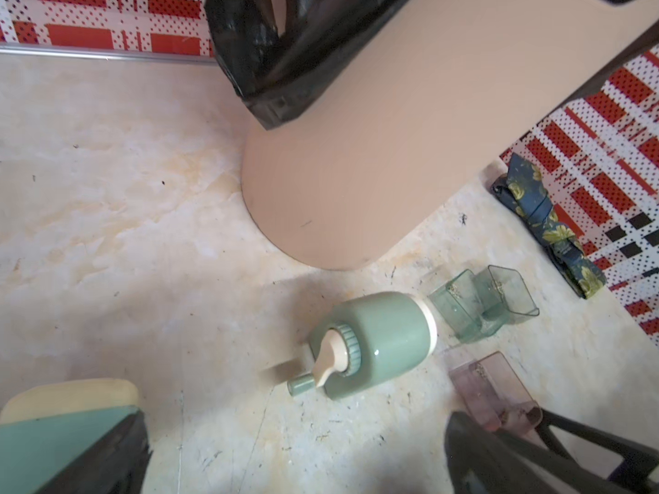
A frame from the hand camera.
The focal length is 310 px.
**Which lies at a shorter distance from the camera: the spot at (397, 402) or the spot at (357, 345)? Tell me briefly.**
The spot at (357, 345) sits closer.

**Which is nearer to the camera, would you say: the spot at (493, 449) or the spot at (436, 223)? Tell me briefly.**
The closer one is the spot at (493, 449).

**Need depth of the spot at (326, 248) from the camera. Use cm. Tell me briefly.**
28.8 centimetres, roughly.

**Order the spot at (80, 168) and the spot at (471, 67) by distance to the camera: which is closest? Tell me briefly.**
The spot at (471, 67), I think.

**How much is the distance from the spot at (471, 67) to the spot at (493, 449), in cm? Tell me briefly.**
It comes to 14.9 centimetres.

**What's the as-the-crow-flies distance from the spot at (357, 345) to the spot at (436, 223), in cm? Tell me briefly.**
Roughly 27.8 centimetres in a straight line.

